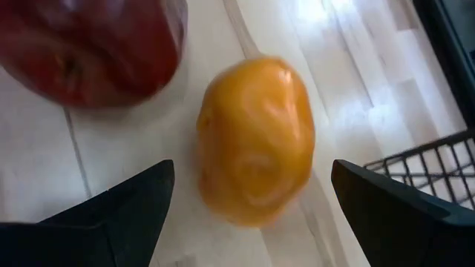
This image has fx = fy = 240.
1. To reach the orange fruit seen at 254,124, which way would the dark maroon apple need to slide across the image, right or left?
right
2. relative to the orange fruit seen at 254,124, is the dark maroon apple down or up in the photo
up
